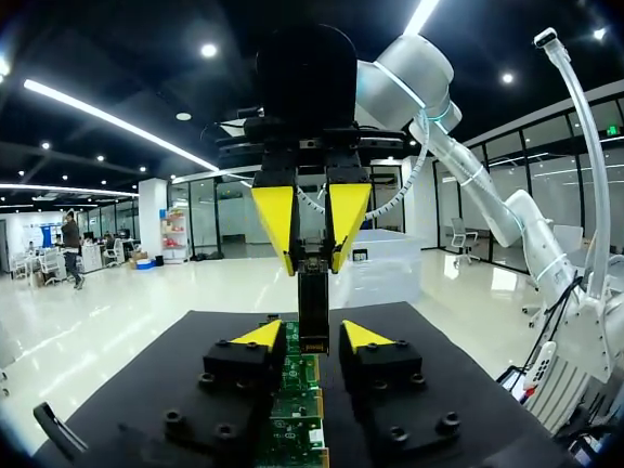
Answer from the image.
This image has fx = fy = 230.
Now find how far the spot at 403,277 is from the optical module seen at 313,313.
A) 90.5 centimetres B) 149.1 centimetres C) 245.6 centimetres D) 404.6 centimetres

C

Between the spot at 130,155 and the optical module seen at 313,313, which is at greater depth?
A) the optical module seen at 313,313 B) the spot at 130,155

B

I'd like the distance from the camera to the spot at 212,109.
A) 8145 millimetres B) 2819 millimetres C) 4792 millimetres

B

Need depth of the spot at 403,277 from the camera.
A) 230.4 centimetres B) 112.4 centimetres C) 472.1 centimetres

A

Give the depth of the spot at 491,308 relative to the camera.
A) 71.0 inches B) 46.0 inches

A

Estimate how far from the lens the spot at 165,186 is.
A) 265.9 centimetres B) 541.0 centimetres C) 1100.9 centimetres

B

